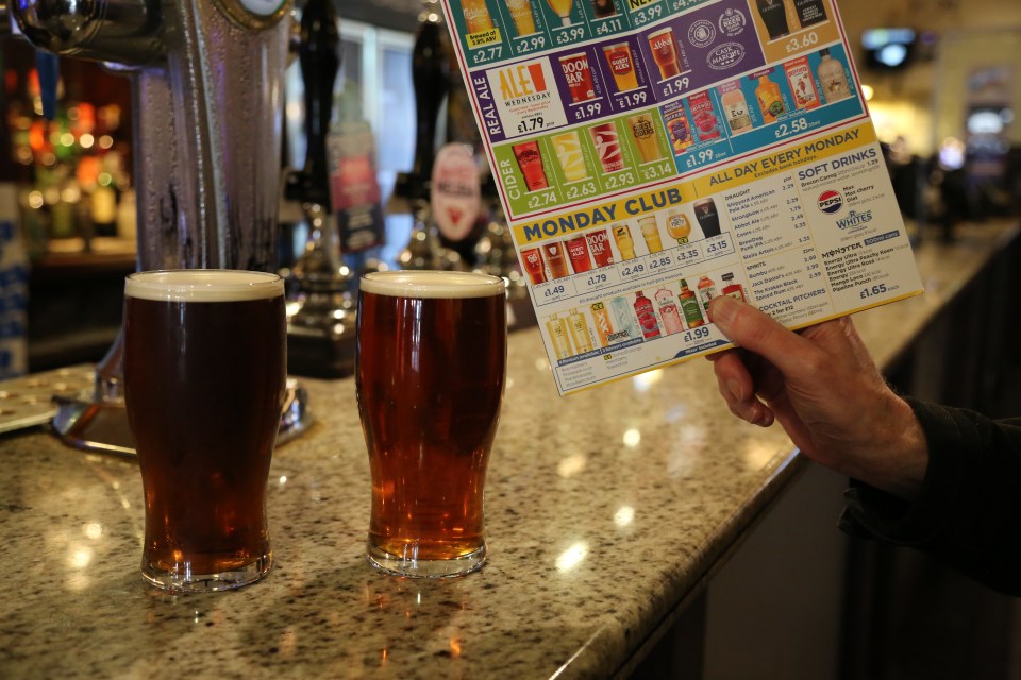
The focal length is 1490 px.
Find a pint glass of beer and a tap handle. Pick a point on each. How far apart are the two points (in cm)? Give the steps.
Pint glass of beer: pixel (203, 420), depth ≈ 73.4 cm
Tap handle: pixel (429, 91), depth ≈ 141.1 cm
Offset across the image ≈ 28.5 cm
Depth offset = 141.1 − 73.4 = 67.7 cm
Straight-line distance = √(offset across the image² + depth offset²) = √(28.5² + 67.7²) = 73.5 cm
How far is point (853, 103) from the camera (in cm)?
79.3
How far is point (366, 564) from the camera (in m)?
0.794
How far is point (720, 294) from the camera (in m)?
0.798
